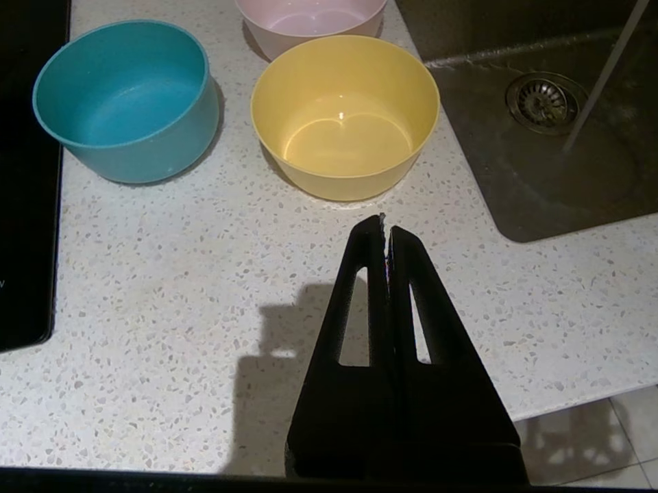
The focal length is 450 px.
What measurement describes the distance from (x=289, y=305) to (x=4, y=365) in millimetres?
164

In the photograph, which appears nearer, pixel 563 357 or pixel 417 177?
pixel 563 357

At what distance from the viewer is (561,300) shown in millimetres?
256

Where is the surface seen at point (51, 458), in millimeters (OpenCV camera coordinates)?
(-144, 110, 228)

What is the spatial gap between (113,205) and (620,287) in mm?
325

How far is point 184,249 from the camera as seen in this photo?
28.1cm

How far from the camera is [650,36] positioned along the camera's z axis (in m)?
0.652

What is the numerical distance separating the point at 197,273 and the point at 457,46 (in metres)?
0.529

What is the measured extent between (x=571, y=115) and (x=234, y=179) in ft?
1.671

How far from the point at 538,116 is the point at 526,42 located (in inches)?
5.08

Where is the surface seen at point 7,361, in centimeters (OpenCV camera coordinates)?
(-18.3, 6.5, 25.2)

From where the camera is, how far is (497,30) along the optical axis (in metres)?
0.615

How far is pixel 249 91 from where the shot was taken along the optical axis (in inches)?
13.41

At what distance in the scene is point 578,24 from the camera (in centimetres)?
63.3

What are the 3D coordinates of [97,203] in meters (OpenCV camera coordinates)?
(-0.155, -0.029, 0.299)

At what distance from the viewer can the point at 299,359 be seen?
248 mm

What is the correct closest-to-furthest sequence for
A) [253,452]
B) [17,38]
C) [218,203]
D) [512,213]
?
1. [253,452]
2. [218,203]
3. [17,38]
4. [512,213]

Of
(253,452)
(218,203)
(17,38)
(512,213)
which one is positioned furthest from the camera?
(512,213)

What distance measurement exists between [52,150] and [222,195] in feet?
0.427

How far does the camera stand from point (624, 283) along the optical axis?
0.261 m

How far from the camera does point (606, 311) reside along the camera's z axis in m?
0.254

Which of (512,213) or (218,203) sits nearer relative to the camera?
(218,203)
